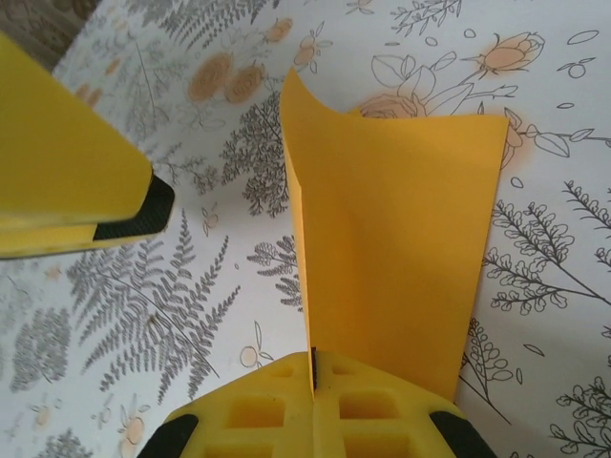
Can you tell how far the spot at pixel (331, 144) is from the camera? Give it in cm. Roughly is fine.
~14 centimeters
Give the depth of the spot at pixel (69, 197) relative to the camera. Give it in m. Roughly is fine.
~0.07 meters
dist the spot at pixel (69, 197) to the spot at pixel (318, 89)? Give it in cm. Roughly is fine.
~14 centimeters
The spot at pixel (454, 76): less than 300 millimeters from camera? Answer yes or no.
Yes
